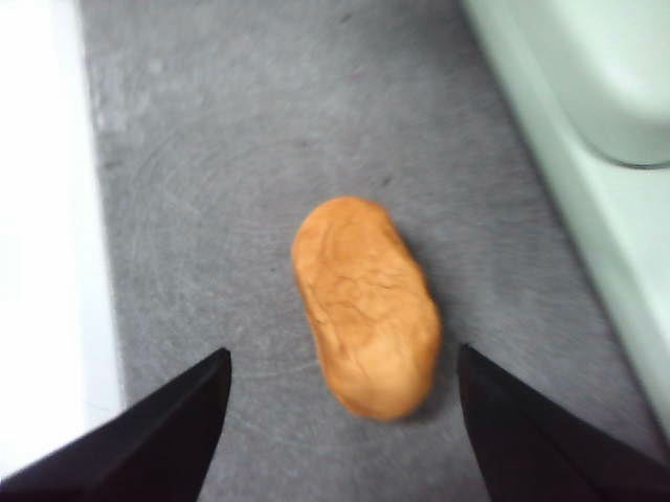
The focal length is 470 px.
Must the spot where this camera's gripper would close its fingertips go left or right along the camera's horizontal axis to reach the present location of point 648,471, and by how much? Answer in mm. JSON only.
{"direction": "right", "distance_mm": 44}

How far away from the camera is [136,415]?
8.7cm

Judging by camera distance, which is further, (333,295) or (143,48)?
(143,48)

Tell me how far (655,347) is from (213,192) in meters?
0.204

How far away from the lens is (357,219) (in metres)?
0.187

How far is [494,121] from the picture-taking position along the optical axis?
25.4 cm

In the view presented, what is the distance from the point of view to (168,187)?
0.810 feet

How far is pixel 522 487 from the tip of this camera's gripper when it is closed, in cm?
5.0

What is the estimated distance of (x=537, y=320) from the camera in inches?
8.53

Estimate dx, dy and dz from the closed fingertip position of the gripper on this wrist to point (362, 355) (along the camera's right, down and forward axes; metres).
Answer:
(0.006, 0.008, 0.046)

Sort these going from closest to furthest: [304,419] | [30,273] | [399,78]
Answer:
[304,419] → [30,273] → [399,78]

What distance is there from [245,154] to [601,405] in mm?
206

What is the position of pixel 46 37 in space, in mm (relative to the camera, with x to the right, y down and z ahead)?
(-181, -130, 288)

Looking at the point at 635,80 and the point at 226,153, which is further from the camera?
the point at 226,153

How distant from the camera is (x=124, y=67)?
0.905ft

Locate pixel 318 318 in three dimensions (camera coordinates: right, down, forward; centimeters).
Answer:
(-0.9, 2.6, 17.6)

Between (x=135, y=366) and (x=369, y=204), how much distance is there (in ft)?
0.423

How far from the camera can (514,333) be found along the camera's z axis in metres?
0.215

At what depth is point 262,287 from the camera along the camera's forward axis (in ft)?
0.742

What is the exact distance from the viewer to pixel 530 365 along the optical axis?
210 millimetres

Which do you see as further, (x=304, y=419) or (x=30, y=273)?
(x=30, y=273)

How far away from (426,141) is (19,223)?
0.215 m

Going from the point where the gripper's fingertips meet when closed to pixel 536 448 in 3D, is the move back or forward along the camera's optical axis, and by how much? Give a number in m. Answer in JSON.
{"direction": "back", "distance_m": 0.042}

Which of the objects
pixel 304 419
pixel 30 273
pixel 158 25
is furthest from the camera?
pixel 158 25

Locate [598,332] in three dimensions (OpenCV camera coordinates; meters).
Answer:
(0.115, 0.037, 0.214)

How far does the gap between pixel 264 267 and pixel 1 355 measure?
128mm

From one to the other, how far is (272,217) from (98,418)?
4.72 inches
